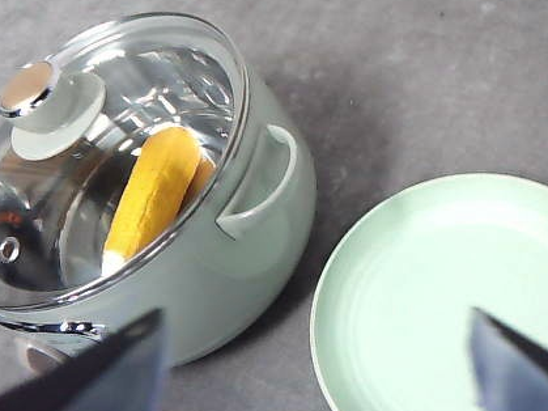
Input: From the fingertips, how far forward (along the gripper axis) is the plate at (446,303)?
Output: It's 229 mm.
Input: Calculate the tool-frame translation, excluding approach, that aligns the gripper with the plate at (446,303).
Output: The gripper should go 86 mm to the right and 129 mm down.
